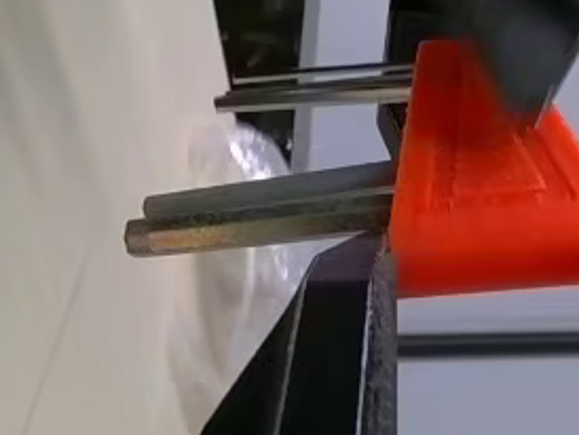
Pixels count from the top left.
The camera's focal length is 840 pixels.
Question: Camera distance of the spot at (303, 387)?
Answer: It's about 6.9 centimetres away.

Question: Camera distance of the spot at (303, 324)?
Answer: It's about 7.5 centimetres away.

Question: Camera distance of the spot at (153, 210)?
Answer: It's about 12.3 centimetres away.

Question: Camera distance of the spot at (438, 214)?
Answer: It's about 10.1 centimetres away.

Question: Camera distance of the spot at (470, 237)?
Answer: It's about 9.7 centimetres away.

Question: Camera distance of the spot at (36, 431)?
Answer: It's about 38.3 centimetres away.

